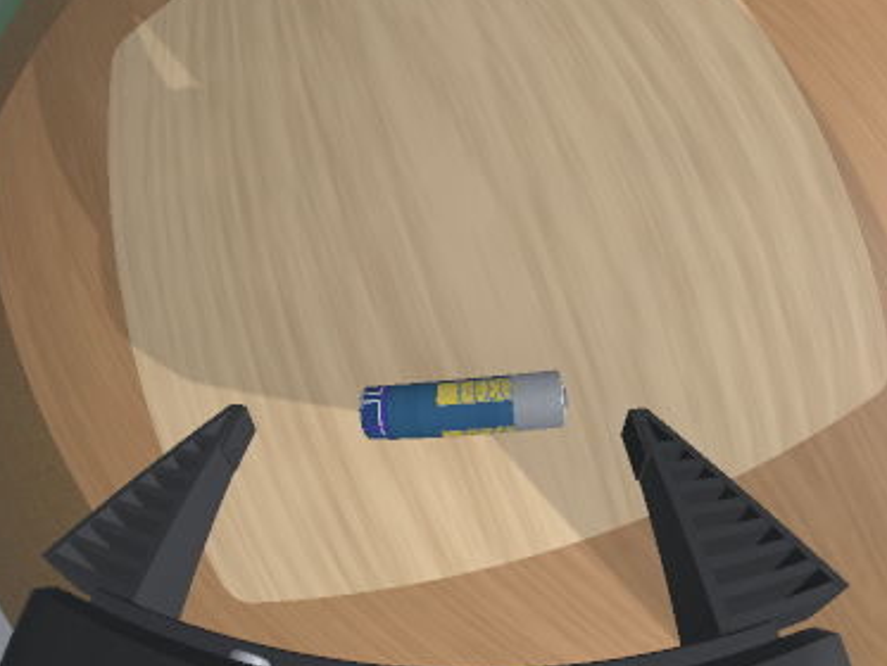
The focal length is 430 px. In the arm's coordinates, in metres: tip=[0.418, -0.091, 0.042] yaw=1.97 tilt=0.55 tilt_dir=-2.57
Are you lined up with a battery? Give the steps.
Battery: at (464, 407)
Going straight down, the gripper lands at: (434, 421)
Error right in the image ≈ 0.007 m
Error up in the image ≈ 0.004 m
Image right, in the arm's axes = (cos(yaw), sin(yaw)) = (cos(1.97), sin(1.97)) = (-0.389, 0.921)
Image up, in the arm's axes = (-sin(yaw), cos(yaw)) = (-0.921, -0.389)
Move = error right × image right + error up × image up = 0.007 × (-0.389, 0.921) + 0.004 × (-0.921, -0.389) = (-0.006, 0.005) m
Target = tip + move = (0.418, -0.091) + (-0.006, 0.005) = (0.412, -0.086) m
Distance to move = √((-0.006)² + 0.005²) = 0.008 m
Lined up (within 0.02 m)? 0.008 < 0.02, so yes
